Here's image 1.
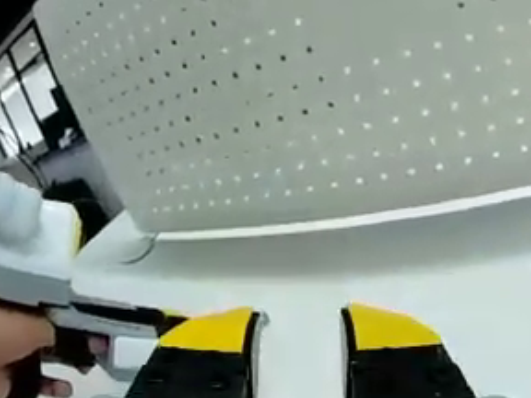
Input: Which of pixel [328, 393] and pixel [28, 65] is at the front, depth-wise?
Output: pixel [328, 393]
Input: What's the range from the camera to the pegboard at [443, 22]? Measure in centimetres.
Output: 24
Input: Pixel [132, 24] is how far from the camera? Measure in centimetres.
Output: 36
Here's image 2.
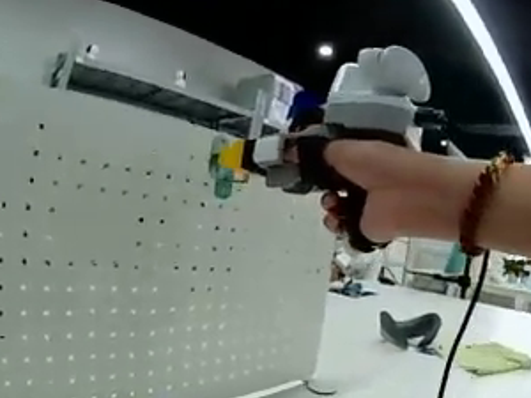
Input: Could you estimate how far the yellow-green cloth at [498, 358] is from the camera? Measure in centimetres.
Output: 74
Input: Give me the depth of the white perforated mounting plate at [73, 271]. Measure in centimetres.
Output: 34
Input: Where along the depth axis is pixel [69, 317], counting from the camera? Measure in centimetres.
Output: 34
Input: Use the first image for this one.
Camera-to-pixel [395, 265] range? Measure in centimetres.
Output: 31
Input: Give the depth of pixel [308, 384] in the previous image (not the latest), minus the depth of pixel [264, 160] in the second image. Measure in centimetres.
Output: -5
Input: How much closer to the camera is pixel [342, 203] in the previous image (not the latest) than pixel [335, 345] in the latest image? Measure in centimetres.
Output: 46
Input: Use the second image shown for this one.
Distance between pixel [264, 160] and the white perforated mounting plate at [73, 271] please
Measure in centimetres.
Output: 22
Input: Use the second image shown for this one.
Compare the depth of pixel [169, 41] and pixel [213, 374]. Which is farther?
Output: pixel [169, 41]
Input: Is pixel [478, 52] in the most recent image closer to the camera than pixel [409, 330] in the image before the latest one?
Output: No
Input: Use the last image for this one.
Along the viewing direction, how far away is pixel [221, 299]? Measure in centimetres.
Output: 47
